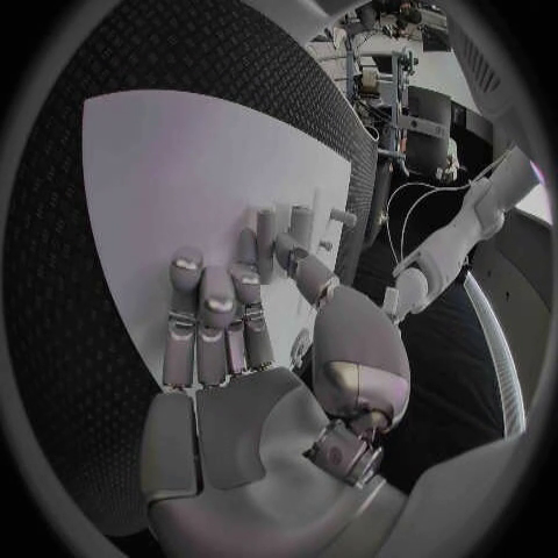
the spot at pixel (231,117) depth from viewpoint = 9 centimeters
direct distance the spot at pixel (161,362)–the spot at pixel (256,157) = 16 centimeters
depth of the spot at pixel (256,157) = 12 centimeters
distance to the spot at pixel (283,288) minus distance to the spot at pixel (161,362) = 11 centimeters
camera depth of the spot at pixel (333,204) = 25 centimeters
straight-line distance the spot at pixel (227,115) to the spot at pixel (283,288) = 17 centimeters
